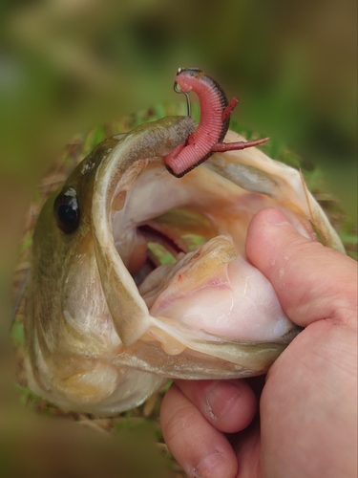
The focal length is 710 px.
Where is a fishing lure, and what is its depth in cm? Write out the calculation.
Location: (206, 124)
Endpoints: (200, 163), (208, 76)
Size in pixels = √((208 - 200)² + (163 - 76)²) = 87 px
Real size ≈ 2.8 cm
Distance = focal length · real size / size in pixels = 710 · 2.8 / 87 = 22.9 cm
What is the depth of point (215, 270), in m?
0.25
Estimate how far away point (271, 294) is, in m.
0.26
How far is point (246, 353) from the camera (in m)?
0.24
